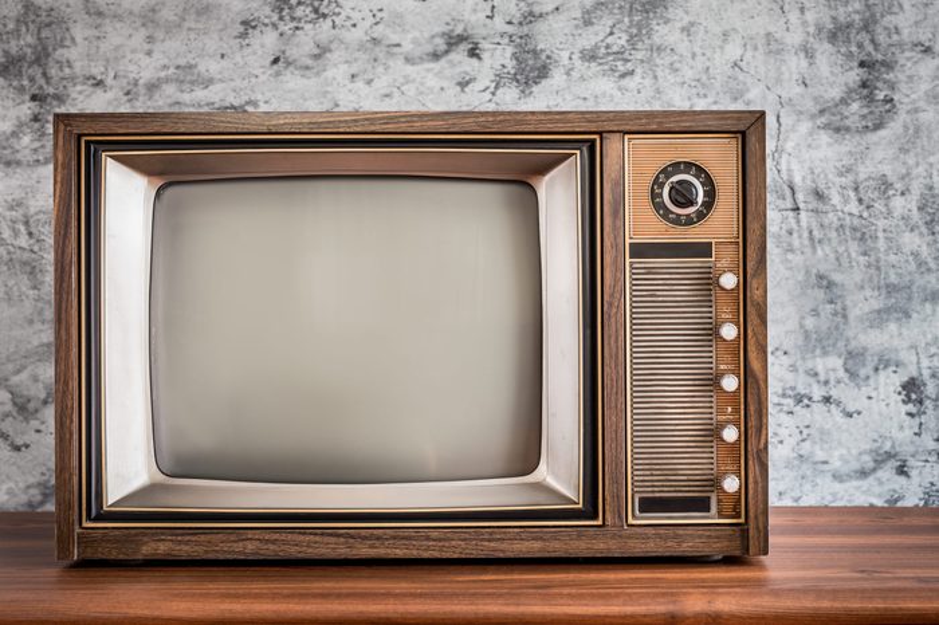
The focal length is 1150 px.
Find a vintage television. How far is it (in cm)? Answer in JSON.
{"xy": [409, 337], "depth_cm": 103.0}
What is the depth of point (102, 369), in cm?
100.1
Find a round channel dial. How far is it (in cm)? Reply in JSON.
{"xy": [683, 193], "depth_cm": 99.0}
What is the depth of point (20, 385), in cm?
129.0
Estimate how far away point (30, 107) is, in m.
1.297
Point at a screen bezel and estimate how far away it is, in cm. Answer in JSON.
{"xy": [348, 518], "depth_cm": 100.1}
